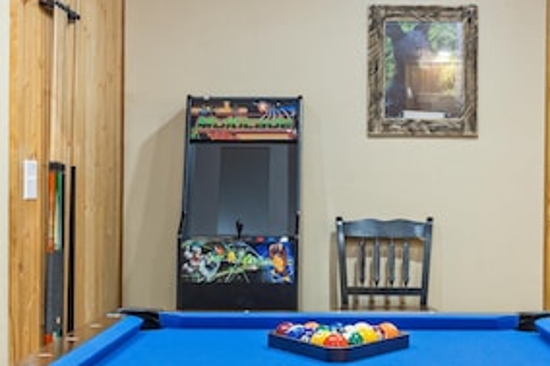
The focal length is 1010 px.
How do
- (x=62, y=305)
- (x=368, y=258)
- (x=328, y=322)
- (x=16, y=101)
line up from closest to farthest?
(x=328, y=322), (x=16, y=101), (x=62, y=305), (x=368, y=258)

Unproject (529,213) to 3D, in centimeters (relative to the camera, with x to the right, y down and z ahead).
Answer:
(136, 17, 532)

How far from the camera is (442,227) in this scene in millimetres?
5336

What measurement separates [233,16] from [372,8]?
74 centimetres

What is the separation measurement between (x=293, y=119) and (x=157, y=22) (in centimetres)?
98

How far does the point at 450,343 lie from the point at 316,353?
44cm

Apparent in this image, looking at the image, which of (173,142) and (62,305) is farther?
(173,142)

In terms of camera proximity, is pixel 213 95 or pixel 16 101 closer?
pixel 16 101

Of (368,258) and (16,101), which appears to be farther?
(368,258)

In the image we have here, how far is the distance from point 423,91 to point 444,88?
0.38ft

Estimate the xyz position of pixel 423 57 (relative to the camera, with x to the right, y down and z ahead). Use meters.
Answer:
(0.79, -0.67, 5.33)

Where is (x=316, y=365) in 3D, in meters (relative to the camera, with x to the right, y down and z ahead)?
(0.10, 0.43, 2.38)

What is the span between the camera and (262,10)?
5399 millimetres

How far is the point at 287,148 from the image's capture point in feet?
16.7

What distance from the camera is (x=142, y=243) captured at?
18.0ft

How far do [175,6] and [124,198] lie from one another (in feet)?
3.48

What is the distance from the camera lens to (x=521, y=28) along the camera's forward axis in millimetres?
5324

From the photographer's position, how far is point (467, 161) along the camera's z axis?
17.5 ft

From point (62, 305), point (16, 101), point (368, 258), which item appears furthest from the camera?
point (368, 258)

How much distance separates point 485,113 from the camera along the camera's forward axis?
5326 mm

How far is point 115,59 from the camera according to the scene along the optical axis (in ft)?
17.2

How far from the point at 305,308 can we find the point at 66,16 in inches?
79.8

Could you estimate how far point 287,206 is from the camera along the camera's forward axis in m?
4.98
